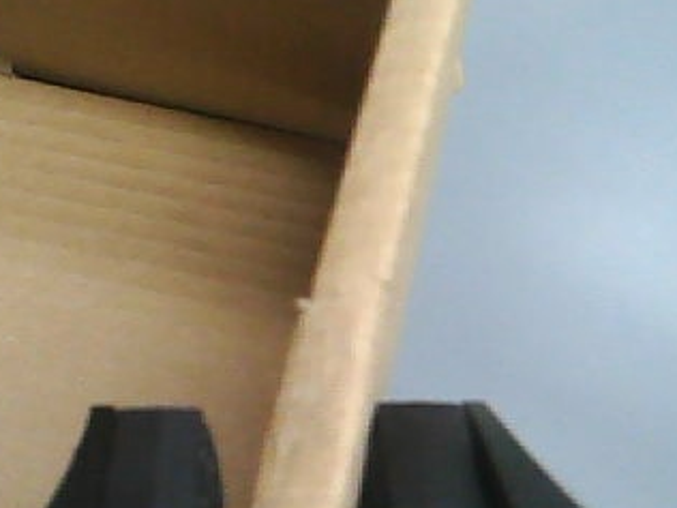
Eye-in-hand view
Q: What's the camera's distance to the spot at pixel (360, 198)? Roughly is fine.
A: About 0.10 m
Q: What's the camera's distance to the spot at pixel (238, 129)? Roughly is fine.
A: About 0.33 m
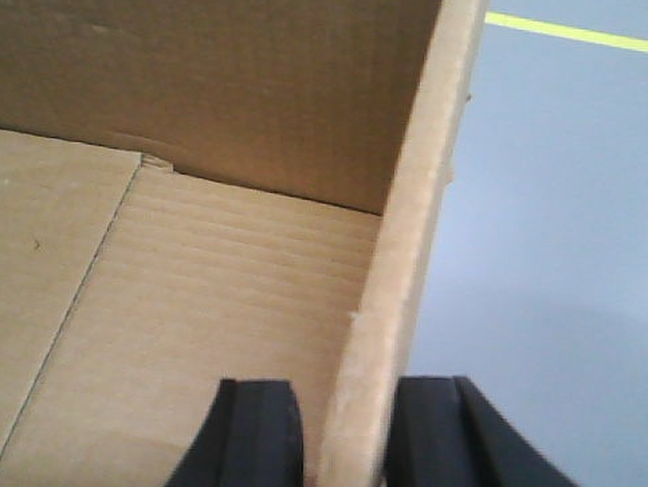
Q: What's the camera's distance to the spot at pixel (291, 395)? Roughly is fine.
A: About 0.10 m
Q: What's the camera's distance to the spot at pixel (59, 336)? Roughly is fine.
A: About 0.30 m
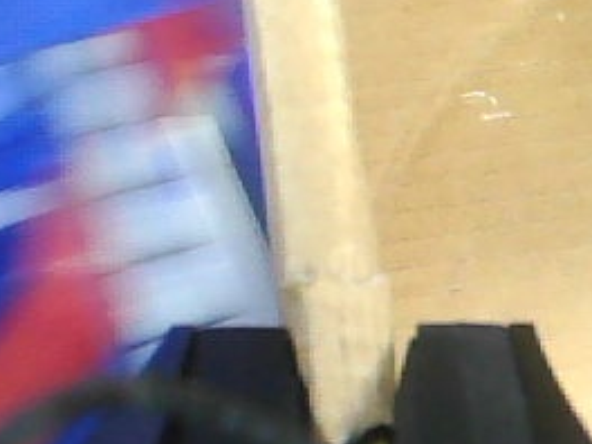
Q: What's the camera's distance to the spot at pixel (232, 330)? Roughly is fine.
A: About 0.11 m
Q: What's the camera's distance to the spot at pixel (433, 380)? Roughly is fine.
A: About 0.10 m
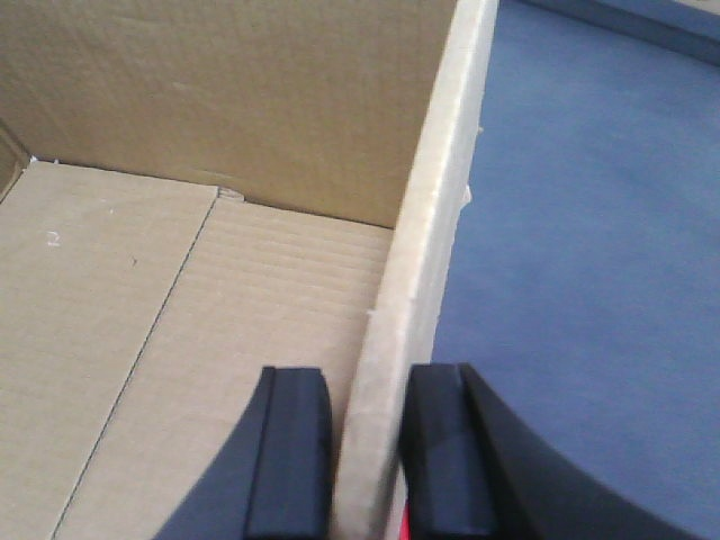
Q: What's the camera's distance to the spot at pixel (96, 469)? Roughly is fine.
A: About 0.28 m
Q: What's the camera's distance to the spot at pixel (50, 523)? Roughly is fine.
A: About 0.27 m
